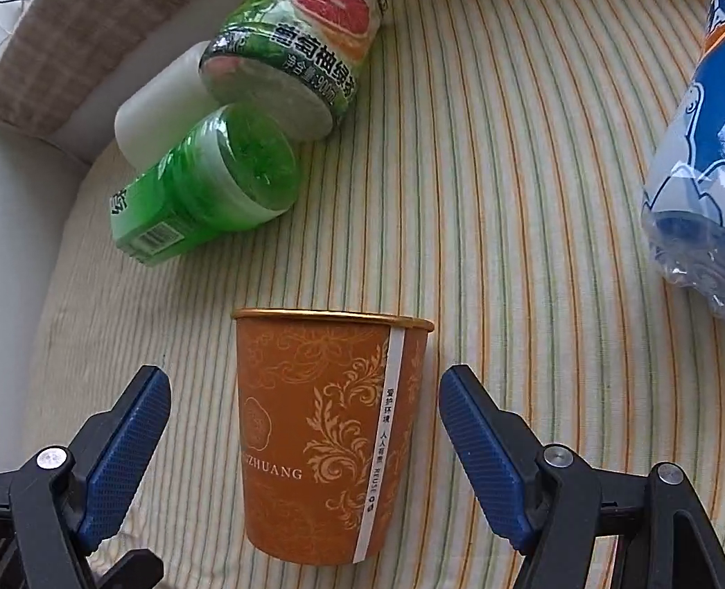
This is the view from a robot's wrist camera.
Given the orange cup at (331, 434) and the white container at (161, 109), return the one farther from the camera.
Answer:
Farther: the white container
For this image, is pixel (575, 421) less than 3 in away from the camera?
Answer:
No
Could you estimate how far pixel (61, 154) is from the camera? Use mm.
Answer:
Pixel (61, 154) sits about 485 mm away.
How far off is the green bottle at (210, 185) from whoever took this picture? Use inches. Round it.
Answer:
Estimated at 7 in.
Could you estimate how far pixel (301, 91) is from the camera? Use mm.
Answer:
179 mm, roughly.
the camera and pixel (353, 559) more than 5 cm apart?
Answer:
Yes
